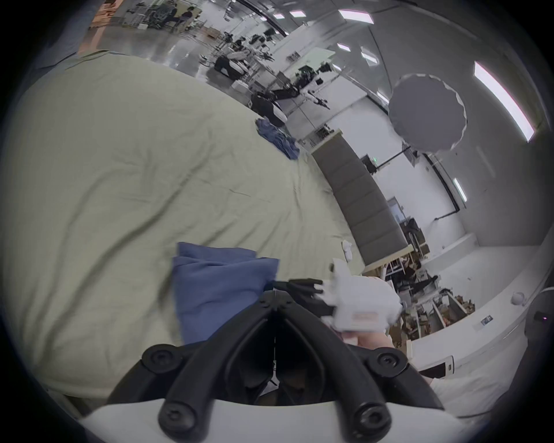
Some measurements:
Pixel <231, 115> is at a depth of 26 inches.
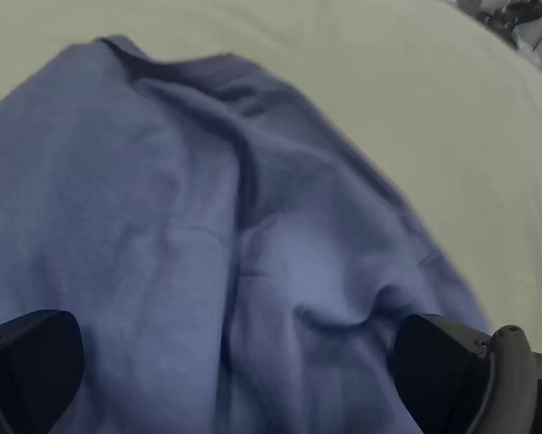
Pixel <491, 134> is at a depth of 10 inches.
